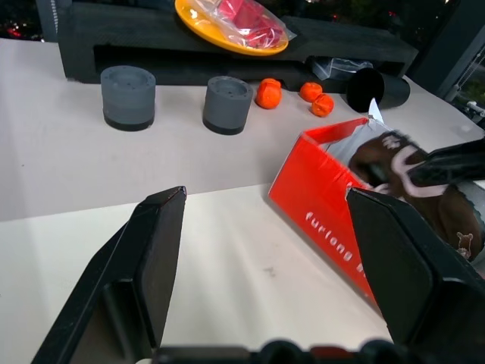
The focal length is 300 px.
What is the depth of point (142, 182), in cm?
32.4
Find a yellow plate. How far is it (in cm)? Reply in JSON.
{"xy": [208, 30], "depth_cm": 44.0}
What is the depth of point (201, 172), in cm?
35.6
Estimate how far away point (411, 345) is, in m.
0.07
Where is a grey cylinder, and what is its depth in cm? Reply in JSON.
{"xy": [228, 94], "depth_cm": 39.1}
